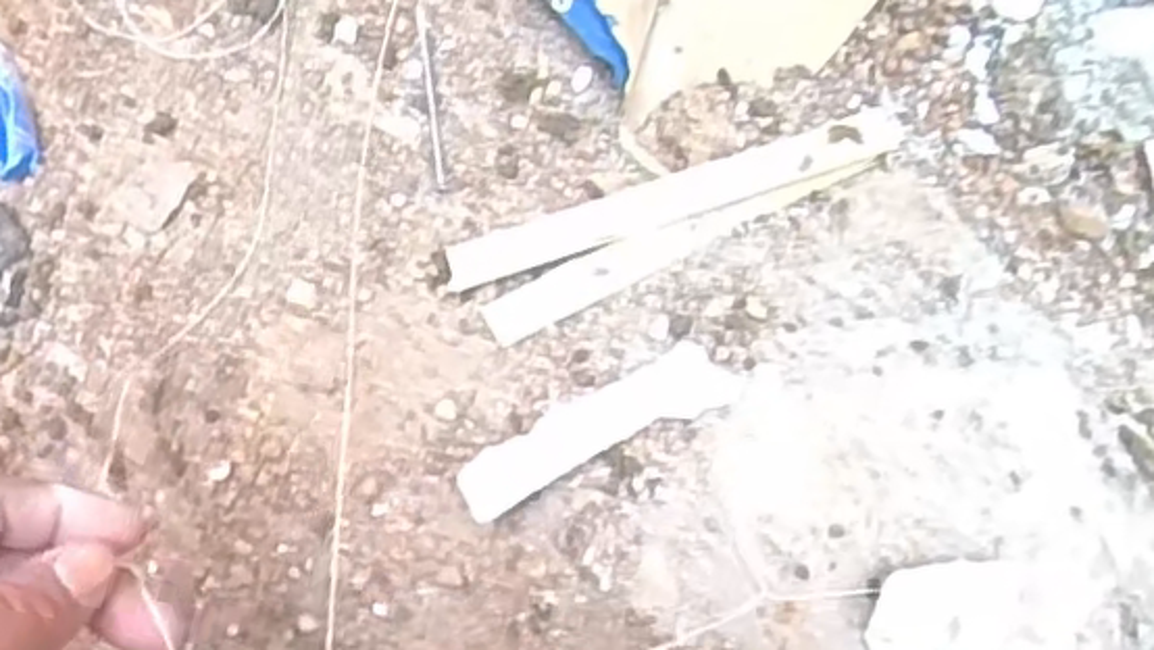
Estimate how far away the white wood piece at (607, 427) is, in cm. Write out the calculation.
Opposite edges: (461, 496), (719, 366)
Real span ≈ 10.8 cm
Span in pixels = √((719 − 461)² + (496 − 366)²) = 289 px
Focal length ≈ 1210 px
Distance from the camera = focal length × real span / span in pixels = 1210 × 10.8 / 289 = 45.2 cm
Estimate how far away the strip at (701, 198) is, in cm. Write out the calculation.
Opposite edges: (448, 270), (897, 126)
Real span ≈ 18.1 cm
Span in pixels = √((897 − 448)² + (270 − 126)²) = 472 px
Distance from the camera = focal length × real span / span in pixels = 1210 × 18.1 / 472 = 46.4 cm
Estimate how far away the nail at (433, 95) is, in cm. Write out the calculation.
Opposite edges: (419, 0), (442, 191)
Real span ≈ 7.4 cm
Span in pixels = √((442 − 419)² + (191 − 0)²) = 192 px
Distance from the camera = focal length × real span / span in pixels = 1210 × 7.4 / 192 = 46.6 cm
